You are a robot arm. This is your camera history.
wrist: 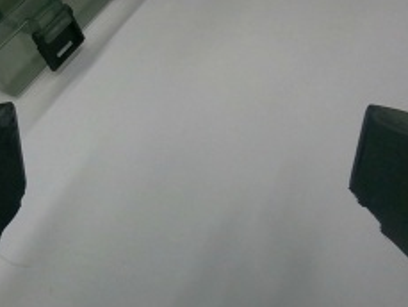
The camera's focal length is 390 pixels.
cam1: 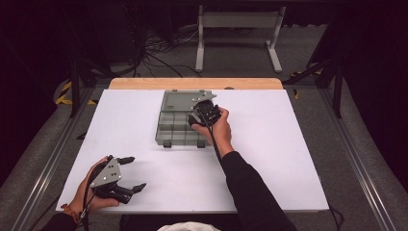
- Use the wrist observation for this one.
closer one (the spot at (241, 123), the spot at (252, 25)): The spot at (241, 123)
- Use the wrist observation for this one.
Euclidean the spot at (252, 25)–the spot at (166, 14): 0.053 m
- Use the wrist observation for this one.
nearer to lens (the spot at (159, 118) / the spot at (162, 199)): The spot at (162, 199)
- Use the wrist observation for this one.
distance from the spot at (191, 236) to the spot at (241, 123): 0.058 m
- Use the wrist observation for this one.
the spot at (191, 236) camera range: 0.152 m
